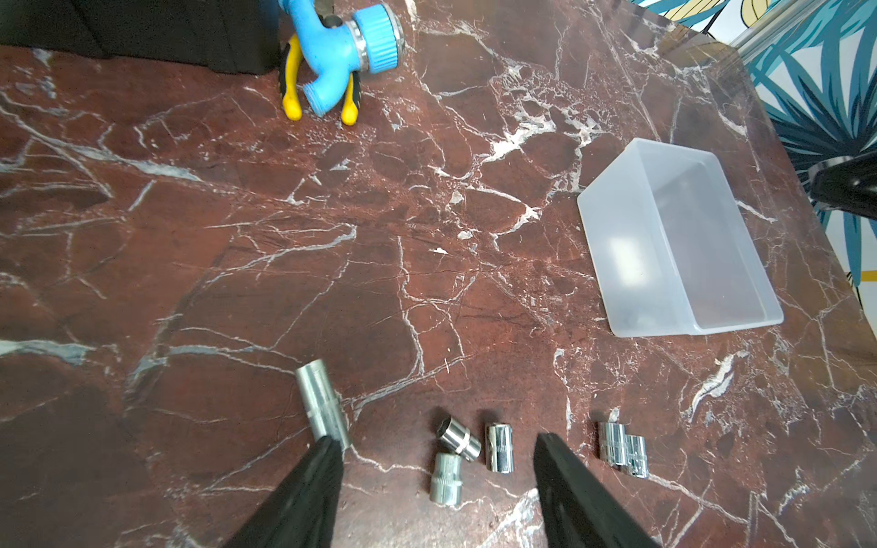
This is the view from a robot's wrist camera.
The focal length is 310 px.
Relative to the end effector, the short socket seen at (498, 432) falls on the right.
The straight-line distance between the gripper tips and the shiny chrome cylindrical socket seen at (327, 419) is 9.5cm.
The fingertips would draw level with the short socket seen at (498, 432) after a forward move of 6.9cm.
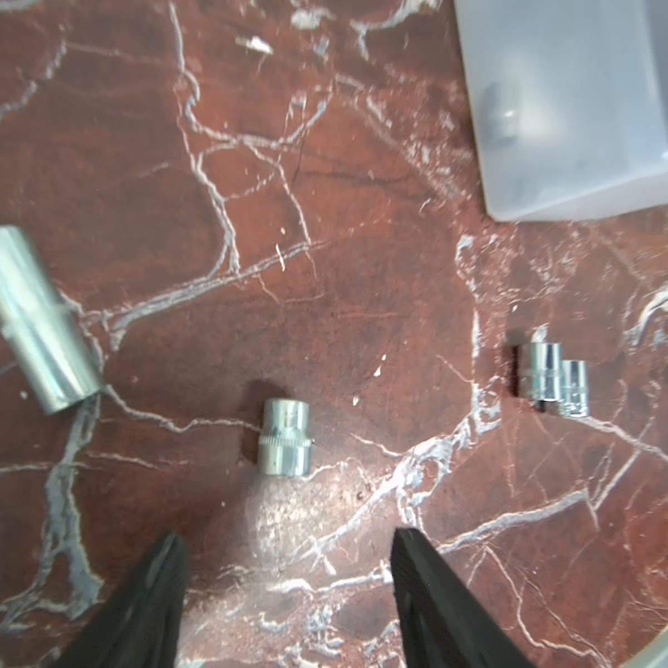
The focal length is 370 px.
The straight-line distance between the gripper tips and the short socket seen at (284, 437) is 3.3cm.
